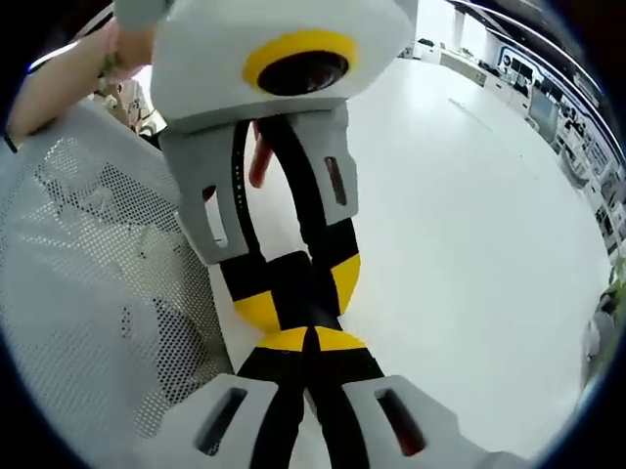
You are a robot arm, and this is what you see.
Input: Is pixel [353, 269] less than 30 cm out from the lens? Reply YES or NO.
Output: YES
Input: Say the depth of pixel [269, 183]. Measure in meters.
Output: 0.212 m
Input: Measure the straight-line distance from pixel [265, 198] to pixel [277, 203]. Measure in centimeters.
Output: 1.4 cm
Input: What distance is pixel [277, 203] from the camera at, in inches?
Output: 7.8 in
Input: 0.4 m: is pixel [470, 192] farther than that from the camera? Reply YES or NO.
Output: NO
